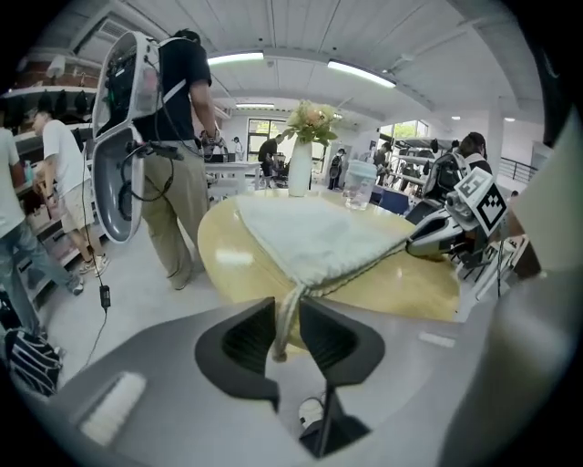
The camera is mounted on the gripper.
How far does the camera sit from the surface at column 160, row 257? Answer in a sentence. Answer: The depth is 65.8 centimetres.
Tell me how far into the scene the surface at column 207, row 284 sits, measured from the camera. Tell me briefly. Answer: Depth: 87.0 centimetres.
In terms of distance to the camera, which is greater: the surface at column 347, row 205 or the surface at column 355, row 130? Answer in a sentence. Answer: The surface at column 355, row 130, it's more distant.
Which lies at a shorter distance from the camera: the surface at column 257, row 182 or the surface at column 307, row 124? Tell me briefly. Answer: The surface at column 307, row 124.
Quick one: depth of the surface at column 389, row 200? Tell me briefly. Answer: 206.1 centimetres, roughly.
